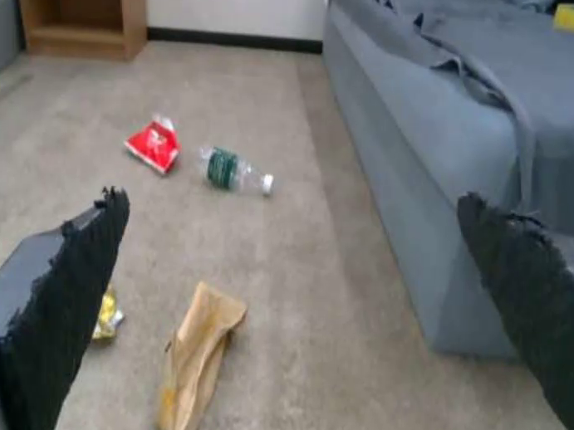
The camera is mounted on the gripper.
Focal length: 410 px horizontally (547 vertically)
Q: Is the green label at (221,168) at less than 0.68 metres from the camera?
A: No.
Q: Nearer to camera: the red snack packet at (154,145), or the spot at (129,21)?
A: Looks like the red snack packet at (154,145).
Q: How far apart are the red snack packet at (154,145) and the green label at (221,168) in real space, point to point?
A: Somewhere around 0.19 metres.
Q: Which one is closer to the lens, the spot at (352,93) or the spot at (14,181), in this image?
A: Pretty sure it's the spot at (14,181).
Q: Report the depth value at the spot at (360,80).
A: I'd estimate 1.09 metres.
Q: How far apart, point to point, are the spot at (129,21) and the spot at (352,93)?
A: I get 0.95 metres.
